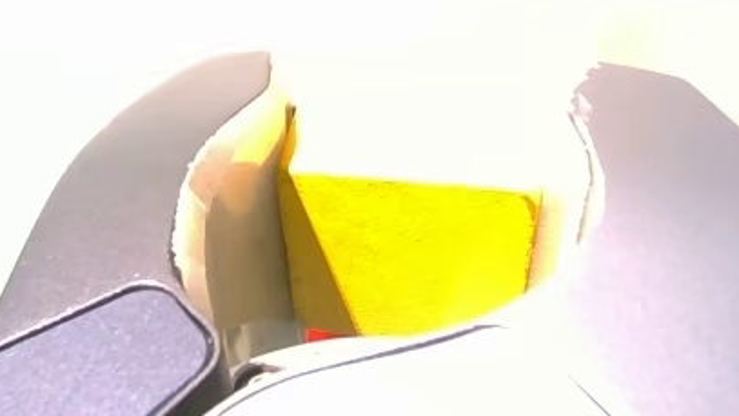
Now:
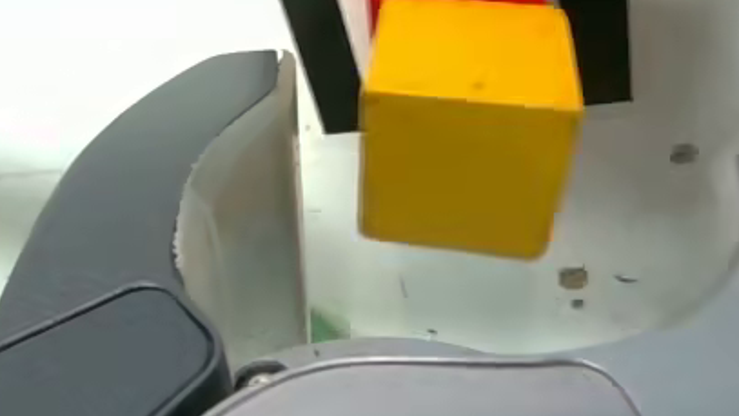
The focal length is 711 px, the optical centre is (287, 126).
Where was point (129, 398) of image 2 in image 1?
on the gripper
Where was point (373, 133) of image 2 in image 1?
moved
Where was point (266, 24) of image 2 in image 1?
hidden
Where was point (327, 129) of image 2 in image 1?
hidden
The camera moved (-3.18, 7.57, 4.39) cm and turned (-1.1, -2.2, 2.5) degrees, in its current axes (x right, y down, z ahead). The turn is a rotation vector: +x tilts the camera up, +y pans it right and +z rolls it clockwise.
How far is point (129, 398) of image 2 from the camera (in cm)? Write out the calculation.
Match in image 1: it moves with the camera, so can't triangulate
Depth ≈ 6.3 cm
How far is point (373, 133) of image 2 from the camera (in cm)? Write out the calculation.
Match in image 1: it moved, so can't triangulate
Depth ≈ 14.2 cm
